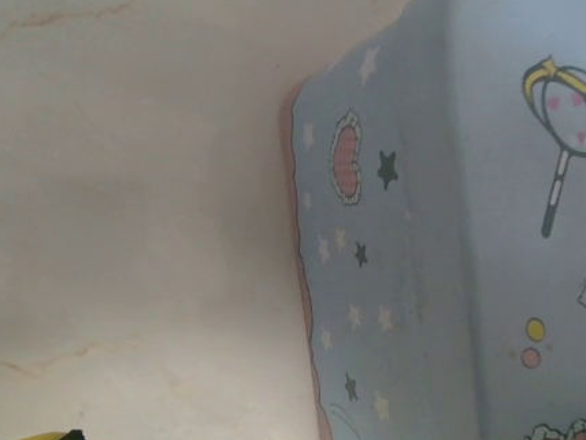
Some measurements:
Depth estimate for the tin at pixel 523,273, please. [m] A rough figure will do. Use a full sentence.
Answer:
Seen from the camera, the tin at pixel 523,273 lies at a depth of 0.07 meters.
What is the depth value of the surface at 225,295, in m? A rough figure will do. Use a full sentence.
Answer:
The image puts the surface at 225,295 at a depth of 0.14 meters.
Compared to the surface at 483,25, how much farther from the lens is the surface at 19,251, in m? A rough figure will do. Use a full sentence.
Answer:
The difference in camera distance, the surface at 19,251 minus the surface at 483,25, is 0.05 meters.
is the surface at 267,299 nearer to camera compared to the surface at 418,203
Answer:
Nope.
